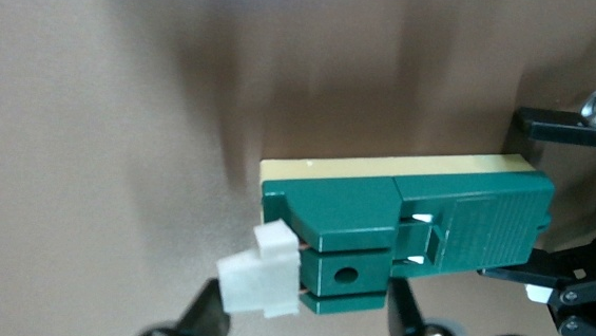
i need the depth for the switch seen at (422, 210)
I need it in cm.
About 15.3 cm
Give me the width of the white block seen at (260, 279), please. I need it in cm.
About 2.7 cm
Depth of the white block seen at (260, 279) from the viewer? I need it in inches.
About 5.4 in
